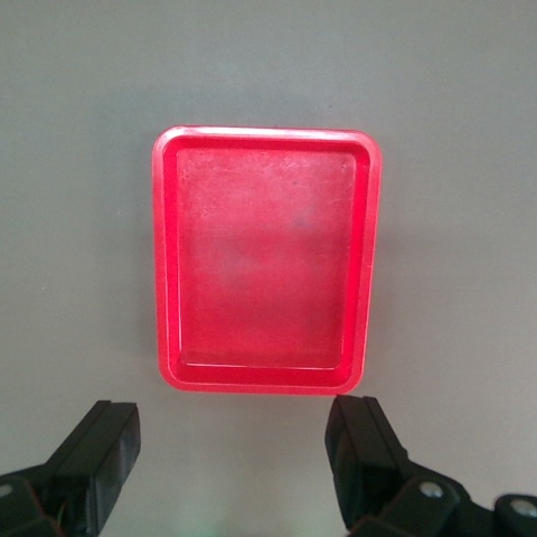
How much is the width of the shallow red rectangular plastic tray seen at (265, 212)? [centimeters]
Around 26.3 centimeters across.

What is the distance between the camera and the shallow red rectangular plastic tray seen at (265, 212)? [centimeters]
Its depth is about 54.0 centimeters.

